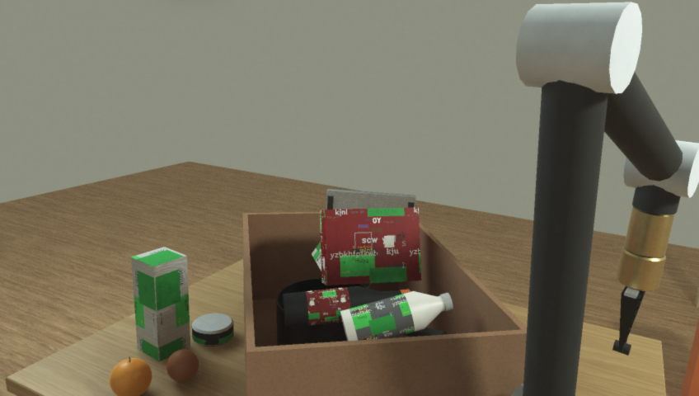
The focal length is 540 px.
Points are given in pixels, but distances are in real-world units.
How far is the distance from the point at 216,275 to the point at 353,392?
79.7 cm

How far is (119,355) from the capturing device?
1.056 meters

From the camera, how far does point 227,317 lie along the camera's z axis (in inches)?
45.36

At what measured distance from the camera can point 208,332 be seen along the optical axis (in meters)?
1.091

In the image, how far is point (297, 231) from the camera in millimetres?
1280

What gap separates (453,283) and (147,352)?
61.4 centimetres

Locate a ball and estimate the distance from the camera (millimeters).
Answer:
(182, 365), 958 millimeters

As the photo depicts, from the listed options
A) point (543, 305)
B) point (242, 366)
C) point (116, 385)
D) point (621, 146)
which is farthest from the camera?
point (242, 366)

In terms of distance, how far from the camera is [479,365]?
0.764m

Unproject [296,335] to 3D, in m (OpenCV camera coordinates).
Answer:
(-0.099, 0.255, 1.001)

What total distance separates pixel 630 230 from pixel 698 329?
1.943m

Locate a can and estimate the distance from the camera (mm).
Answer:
(213, 329), 1100 mm

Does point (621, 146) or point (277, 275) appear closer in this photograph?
point (621, 146)

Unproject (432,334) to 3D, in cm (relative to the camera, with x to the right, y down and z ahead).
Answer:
(14.0, 23.0, 90.8)

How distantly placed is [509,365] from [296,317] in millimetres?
362

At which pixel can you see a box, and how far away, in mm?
(161,302), 1018 mm

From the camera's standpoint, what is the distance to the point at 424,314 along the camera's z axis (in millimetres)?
894

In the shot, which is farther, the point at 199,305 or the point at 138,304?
the point at 199,305

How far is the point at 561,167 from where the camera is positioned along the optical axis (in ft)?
1.816

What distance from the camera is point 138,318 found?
41.50 inches
